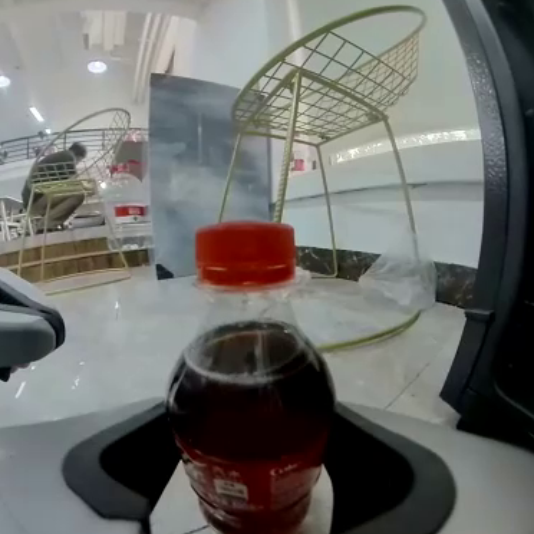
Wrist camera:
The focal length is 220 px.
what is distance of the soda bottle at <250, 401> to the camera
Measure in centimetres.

5

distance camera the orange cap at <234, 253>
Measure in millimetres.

52

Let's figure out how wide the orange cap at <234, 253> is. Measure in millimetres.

16

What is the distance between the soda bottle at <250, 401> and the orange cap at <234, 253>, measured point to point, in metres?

0.04

